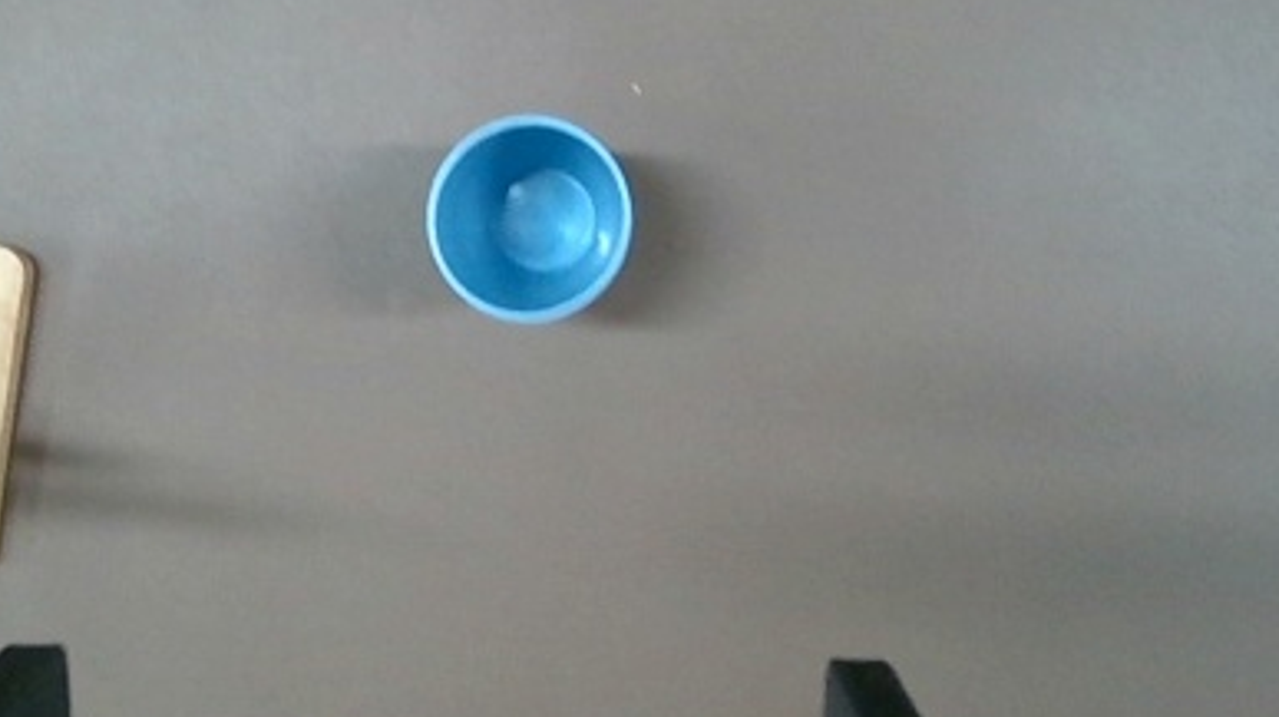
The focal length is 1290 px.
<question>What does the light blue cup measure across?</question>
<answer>roughly 8.9 centimetres</answer>
